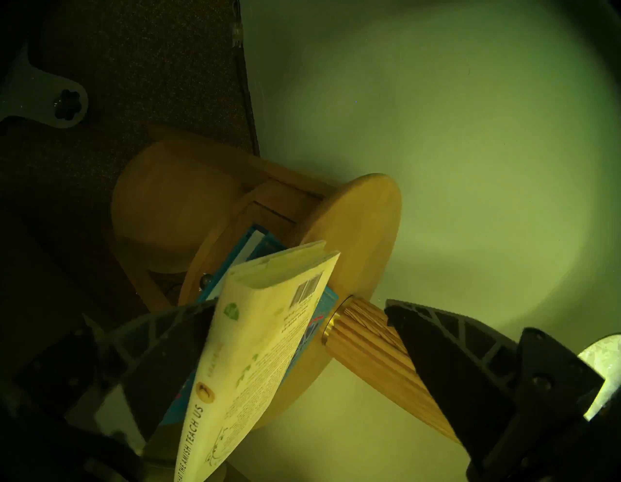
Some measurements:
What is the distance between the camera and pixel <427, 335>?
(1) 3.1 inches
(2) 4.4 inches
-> (1)
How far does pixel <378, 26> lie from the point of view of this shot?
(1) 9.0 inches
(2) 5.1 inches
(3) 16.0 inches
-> (3)
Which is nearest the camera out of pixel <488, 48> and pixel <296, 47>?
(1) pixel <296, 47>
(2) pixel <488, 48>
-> (2)
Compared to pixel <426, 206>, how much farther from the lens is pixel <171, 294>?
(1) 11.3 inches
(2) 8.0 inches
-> (1)
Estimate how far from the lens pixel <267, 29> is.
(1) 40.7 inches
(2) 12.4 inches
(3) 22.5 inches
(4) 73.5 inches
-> (3)
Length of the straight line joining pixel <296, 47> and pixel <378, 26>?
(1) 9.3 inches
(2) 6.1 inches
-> (1)
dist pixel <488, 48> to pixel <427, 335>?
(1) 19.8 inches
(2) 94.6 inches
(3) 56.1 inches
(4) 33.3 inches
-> (1)
